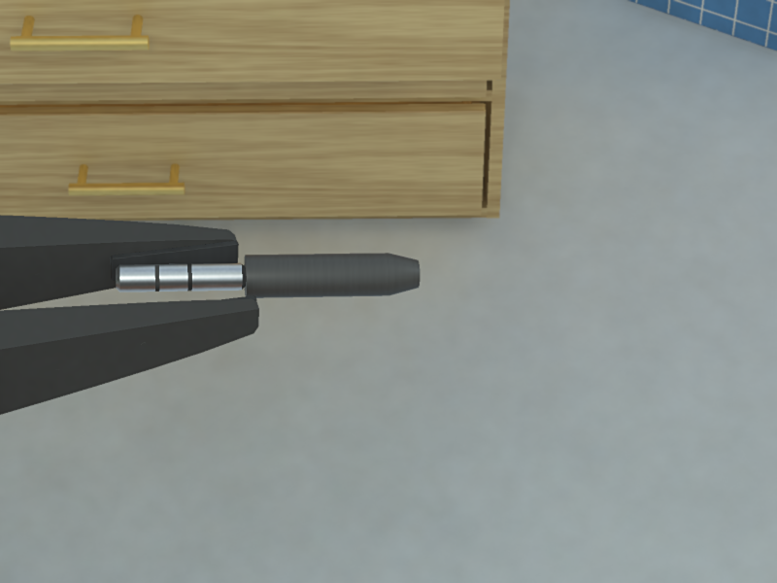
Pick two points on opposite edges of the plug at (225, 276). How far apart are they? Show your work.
Real size ≈ 7.0 cm
Edges: (115, 278), (418, 273)
Apparent size = √((418 − 115)² + (278 − 273)²) = 303 px
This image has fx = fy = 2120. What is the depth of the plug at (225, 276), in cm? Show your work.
Depth = focal length × real size / apparent size = 2120 × 7.0 / 303 = 49.0 cm
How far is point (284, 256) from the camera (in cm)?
49.3
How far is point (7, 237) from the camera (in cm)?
48.3
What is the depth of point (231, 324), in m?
0.480
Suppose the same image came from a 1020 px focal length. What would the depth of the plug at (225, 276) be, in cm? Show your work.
Depth = focal length × real size / apparent size = 1020 × 7.0 / 303 = 23.6 cm
